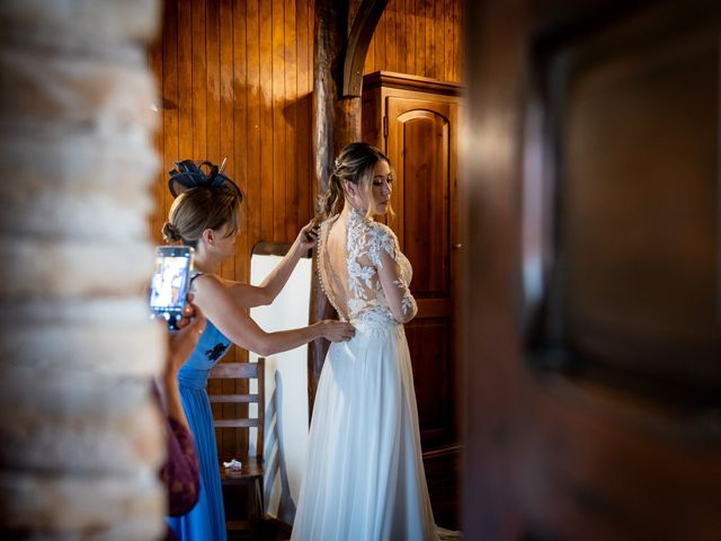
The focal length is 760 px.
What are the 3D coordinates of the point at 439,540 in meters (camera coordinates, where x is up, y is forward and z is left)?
(-1.27, 3.59, -0.37)

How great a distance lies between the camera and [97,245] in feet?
2.39

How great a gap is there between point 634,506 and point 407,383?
290 centimetres

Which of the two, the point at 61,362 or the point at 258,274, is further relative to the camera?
the point at 258,274

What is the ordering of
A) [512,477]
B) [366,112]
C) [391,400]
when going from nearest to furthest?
[512,477] < [391,400] < [366,112]

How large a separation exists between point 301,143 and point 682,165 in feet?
14.4

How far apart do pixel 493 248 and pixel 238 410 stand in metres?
4.13

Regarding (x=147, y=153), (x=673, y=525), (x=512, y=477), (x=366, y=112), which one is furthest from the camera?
(x=366, y=112)

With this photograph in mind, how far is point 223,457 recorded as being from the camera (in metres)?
4.48

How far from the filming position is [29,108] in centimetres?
71

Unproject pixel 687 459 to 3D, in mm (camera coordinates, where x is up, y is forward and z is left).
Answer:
(-111, 447, -192)

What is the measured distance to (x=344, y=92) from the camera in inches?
168

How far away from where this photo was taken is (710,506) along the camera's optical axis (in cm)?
44

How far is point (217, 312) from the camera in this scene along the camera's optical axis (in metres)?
2.64

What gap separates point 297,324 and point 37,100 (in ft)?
11.6

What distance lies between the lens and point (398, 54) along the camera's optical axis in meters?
5.23

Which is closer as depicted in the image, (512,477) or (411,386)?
(512,477)

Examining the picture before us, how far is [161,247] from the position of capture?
56.8 inches

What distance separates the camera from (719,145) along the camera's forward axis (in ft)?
1.50

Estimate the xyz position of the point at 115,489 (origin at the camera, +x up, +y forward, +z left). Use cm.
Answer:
(-21, 74, 24)

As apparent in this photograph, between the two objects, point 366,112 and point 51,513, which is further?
point 366,112

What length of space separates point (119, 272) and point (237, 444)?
3967 mm

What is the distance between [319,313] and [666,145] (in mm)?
3731
